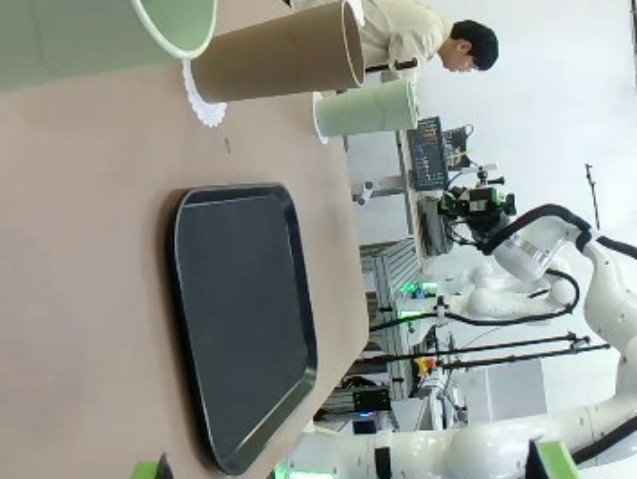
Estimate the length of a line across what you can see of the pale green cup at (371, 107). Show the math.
Physical span ~ 16.9 cm
Edges: (316, 114), (416, 103)
Span in the image = sqrt((416 - 316)**2 + (114 - 103)**2) = 101 px
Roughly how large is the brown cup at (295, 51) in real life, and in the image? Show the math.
Physical span ~ 16.6 cm
Edges: (191, 67), (358, 43)
Span in the image = sqrt((358 - 191)**2 + (67 - 43)**2) = 169 px
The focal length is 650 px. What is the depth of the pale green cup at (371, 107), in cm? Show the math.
Depth = focal length * physical span / span in the image = 650 * 16.9 / 101 = 108.8 cm
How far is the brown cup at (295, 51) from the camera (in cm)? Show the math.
Depth = focal length * physical span / span in the image = 650 * 16.6 / 169 = 63.8 cm
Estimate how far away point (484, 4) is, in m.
3.440
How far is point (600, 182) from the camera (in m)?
3.628
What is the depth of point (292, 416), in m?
0.765
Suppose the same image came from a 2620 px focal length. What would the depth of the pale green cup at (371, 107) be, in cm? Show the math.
Depth = focal length * physical span / span in the image = 2620 * 16.9 / 101 = 438.4 cm
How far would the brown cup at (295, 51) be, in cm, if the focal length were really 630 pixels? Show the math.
Depth = focal length * physical span / span in the image = 630 * 16.6 / 169 = 61.9 cm
